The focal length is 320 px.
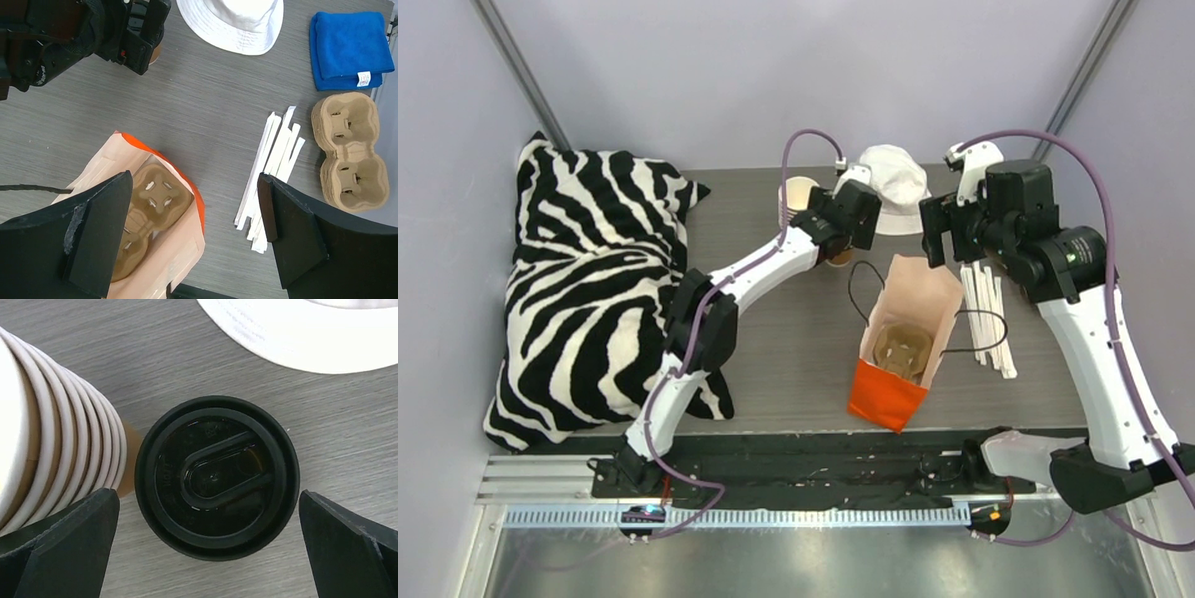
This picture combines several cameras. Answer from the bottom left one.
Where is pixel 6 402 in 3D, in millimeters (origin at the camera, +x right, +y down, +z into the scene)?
(-54, -13, 92)

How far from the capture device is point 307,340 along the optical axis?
0.25 m

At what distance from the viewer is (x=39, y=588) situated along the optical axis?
0.08 m

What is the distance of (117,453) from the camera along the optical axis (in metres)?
0.17

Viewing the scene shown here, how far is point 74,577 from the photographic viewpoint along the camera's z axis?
103 mm

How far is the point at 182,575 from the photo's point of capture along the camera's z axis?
0.26m

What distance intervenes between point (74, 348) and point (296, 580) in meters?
0.27

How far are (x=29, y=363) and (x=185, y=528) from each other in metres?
0.10

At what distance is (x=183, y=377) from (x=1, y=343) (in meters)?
0.19

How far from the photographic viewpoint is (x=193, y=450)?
0.16 metres

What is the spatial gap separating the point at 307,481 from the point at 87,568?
19.0 centimetres

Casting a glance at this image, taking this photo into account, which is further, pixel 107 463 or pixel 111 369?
pixel 111 369

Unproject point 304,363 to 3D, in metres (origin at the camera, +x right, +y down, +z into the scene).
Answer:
(0.086, -0.069, 0.259)

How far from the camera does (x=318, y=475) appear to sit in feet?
0.83

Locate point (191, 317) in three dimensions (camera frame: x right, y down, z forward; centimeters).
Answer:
(-0.6, -11.3, 28.1)

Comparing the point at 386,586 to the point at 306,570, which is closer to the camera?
the point at 386,586

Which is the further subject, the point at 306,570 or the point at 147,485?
the point at 306,570

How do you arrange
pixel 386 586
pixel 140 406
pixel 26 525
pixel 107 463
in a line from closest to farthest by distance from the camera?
pixel 386 586, pixel 26 525, pixel 107 463, pixel 140 406

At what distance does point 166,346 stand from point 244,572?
7.84 inches

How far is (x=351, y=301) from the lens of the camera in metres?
0.22

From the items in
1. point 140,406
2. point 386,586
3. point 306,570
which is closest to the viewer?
point 386,586

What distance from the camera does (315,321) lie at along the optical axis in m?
0.24

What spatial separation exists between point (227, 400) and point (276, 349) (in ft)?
0.38
